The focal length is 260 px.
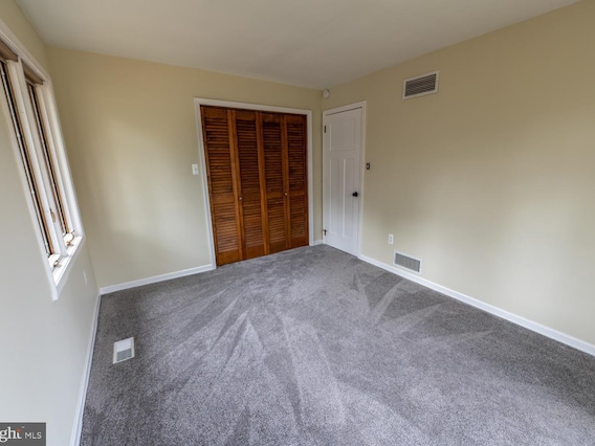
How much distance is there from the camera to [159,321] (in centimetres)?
242

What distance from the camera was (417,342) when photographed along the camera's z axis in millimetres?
2033

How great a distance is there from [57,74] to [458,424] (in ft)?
13.4

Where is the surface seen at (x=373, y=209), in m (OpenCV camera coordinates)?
(1.01, -0.17, 3.41)

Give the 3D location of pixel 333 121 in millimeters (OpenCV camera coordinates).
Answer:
(540, -1470, 3811)

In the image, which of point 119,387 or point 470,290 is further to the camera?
point 470,290

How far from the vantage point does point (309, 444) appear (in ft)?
4.40

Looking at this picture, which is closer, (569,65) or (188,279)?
(569,65)

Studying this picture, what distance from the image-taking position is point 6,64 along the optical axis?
169 cm

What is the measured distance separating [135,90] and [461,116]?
3225mm

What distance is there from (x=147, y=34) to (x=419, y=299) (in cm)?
343

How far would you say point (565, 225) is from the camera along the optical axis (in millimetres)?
1861

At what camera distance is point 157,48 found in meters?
2.51

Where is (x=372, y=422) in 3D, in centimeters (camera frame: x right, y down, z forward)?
(42, 110, 143)

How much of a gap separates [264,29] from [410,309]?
276cm

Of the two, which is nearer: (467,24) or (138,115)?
(467,24)

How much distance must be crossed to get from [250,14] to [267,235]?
262cm

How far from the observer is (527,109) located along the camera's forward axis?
1945 millimetres

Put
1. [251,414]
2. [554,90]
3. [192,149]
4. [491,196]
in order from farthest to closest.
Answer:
[192,149] > [491,196] > [554,90] > [251,414]

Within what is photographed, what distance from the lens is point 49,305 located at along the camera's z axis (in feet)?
4.67

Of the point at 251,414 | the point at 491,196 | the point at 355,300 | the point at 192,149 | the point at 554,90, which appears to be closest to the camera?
the point at 251,414

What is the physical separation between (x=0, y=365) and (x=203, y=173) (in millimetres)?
2581

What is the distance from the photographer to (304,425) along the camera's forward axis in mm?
1438
